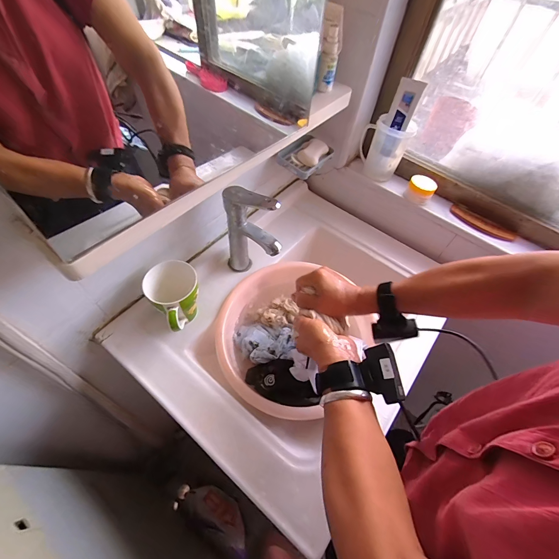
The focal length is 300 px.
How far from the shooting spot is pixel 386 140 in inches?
25.33

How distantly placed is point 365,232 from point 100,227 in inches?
24.90

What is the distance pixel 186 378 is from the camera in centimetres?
50.8

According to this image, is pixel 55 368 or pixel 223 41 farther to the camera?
pixel 223 41

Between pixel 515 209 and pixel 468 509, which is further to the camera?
pixel 515 209

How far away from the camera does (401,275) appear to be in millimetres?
659

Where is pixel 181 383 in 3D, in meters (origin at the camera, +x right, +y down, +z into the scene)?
(-0.165, 0.175, 0.500)

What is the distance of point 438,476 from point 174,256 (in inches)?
21.35

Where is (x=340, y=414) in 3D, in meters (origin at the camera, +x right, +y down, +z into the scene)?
(0.069, 0.153, 0.337)

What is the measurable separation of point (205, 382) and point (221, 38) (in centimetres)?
137.1

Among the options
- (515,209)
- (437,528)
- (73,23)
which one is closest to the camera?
(437,528)

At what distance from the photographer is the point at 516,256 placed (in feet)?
1.159

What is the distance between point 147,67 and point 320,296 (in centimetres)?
56.7

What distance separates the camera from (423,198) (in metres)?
0.664

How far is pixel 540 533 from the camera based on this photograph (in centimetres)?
16.8

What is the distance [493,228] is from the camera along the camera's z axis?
2.114 ft

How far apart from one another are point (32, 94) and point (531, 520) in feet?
2.668

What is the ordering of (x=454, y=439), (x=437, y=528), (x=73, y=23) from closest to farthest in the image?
(x=437, y=528) → (x=454, y=439) → (x=73, y=23)

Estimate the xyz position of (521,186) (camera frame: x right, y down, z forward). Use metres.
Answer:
(0.496, -0.190, 0.608)

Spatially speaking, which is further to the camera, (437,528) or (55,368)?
(55,368)

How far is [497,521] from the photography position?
0.193 meters

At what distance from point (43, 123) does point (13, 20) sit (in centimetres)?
14.5

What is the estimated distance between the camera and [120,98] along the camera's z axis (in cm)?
124.9
